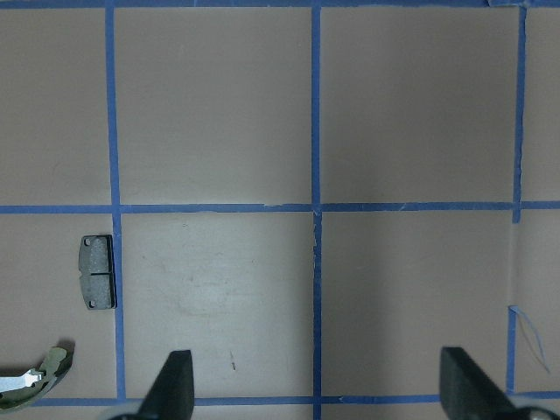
Question: I'd like the distance from the camera to the surface at (43, 87).
A: 0.309 meters
B: 0.475 meters
C: 0.732 meters
Answer: B

Question: Tell me the distance from the viewpoint to the surface at (471, 133).
A: 0.486 meters
B: 0.291 meters
Answer: A

Question: Estimate how far from the lens the surface at (235, 311) is.
A: 0.495 meters
B: 0.345 meters
Answer: A

Question: Where along the depth axis is the surface at (184, 371), counting from the camera?
A: 0.133 meters
B: 0.204 meters
Answer: A

Question: What depth does the camera see the surface at (337, 220) at?
A: 0.490 meters
B: 1.471 meters
C: 2.551 meters
D: 0.849 meters
Answer: A

Question: Can you tell how far the surface at (471, 149) is from the camera?
A: 0.267 meters
B: 0.887 meters
C: 0.487 meters
D: 1.615 meters
Answer: C

